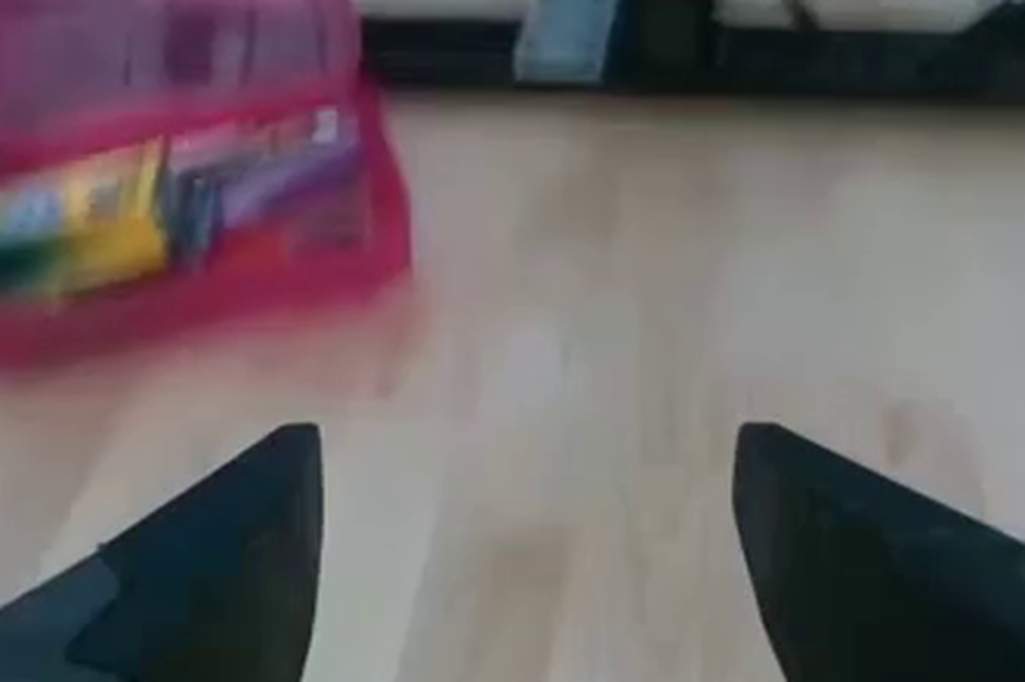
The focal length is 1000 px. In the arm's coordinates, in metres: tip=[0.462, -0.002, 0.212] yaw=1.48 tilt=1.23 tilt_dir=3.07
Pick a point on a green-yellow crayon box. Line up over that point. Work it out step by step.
Green-yellow crayon box: pixel (69, 232)
Going straight down, the gripper lands: below the image
Offset right in the image ≈ -0.187 m
Offset up in the image ≈ 0.284 m
Image right, in the arm's axes = (cos(yaw), sin(yaw)) = (cos(1.48), sin(1.48)) = (0.091, 0.996)
Image up, in the arm's axes = (-sin(yaw), cos(yaw)) = (-0.996, 0.091)
Move = offset right × image right + offset up × image up = -0.187 × (0.091, 0.996) + 0.284 × (-0.996, 0.091) = (-0.300, -0.160) m
New position = tip + move = (0.462, -0.002) + (-0.300, -0.160) = (0.162, -0.162) m
Length of the move = √((-0.300)² + (-0.160)²) = 0.340 m
Lined up to begin with (within 0.02 m)? 0.340 ≥ 0.02, so no
